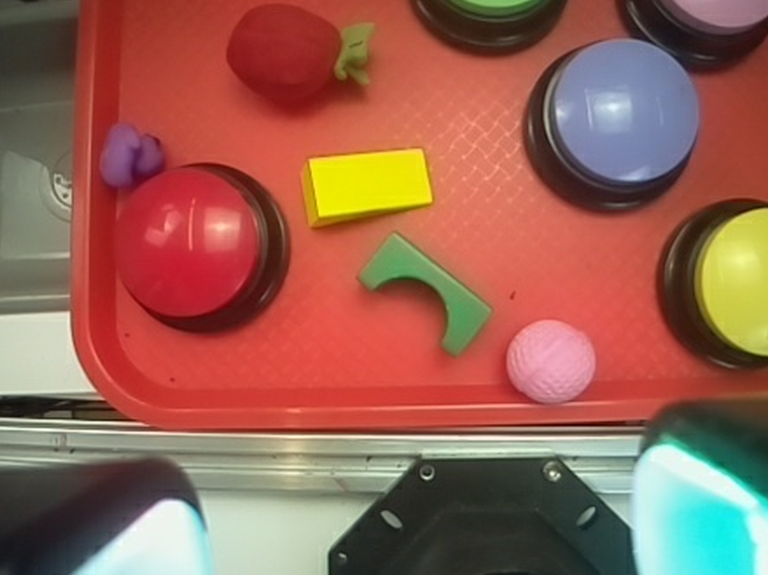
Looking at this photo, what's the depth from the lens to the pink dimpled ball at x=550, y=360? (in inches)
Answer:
10.9in
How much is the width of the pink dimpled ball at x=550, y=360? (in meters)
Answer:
0.043m
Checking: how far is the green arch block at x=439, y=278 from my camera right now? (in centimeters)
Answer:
28.3cm
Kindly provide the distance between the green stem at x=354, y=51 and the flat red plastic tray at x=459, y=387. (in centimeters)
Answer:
17.5cm
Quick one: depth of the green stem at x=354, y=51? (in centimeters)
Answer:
28.1cm
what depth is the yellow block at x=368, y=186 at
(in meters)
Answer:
0.289m
